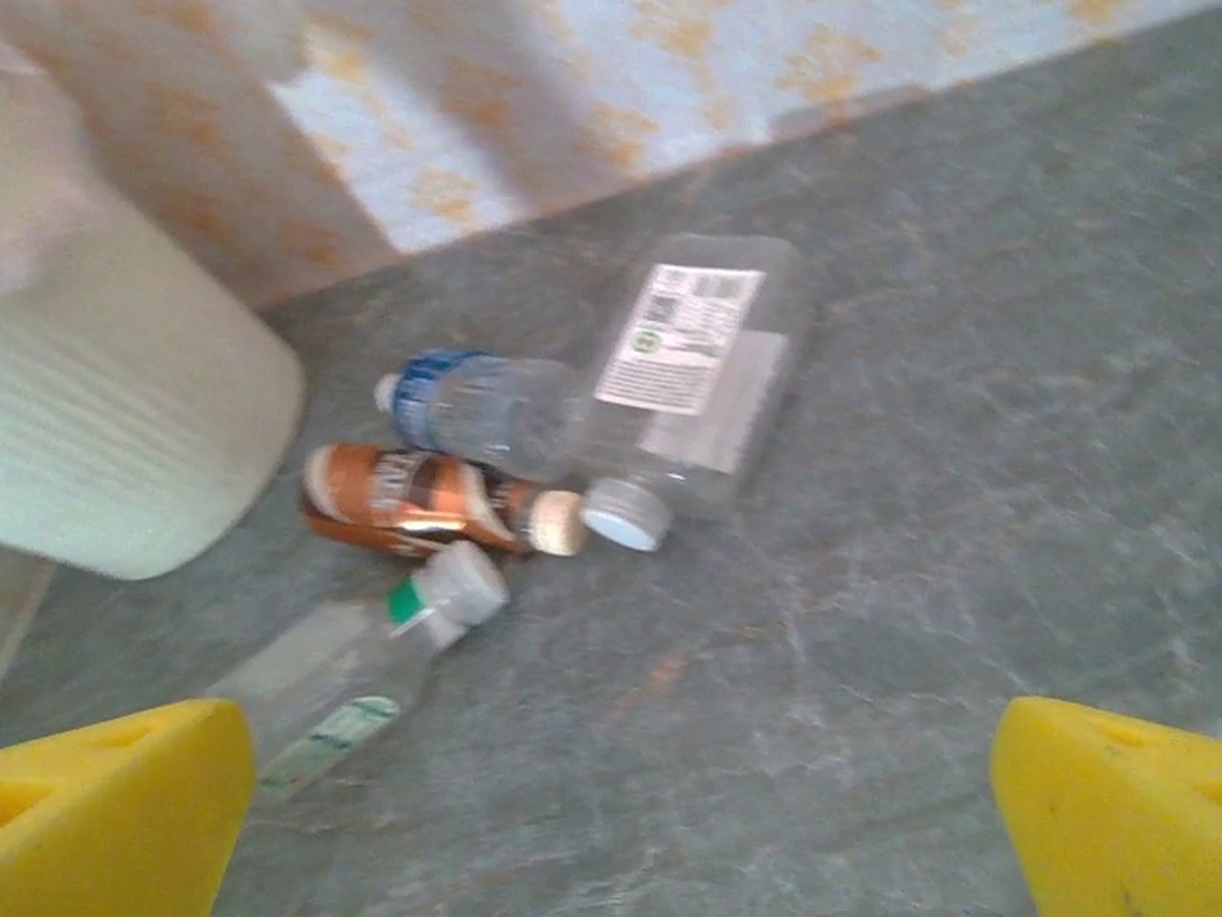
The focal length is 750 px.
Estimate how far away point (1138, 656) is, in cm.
26.5
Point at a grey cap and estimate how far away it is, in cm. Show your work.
Position in the image: (621, 511)
Edges: (586, 497), (666, 529)
Apparent size = sqrt((666 - 586)**2 + (529 - 497)**2) = 86 px
Actual size ~ 4.0 cm
Distance = focal length * actual size / apparent size = 750 * 4.0 / 86 = 34.9 cm
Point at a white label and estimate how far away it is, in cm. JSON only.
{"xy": [663, 367], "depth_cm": 36.0}
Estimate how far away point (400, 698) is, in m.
0.368
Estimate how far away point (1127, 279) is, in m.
0.338
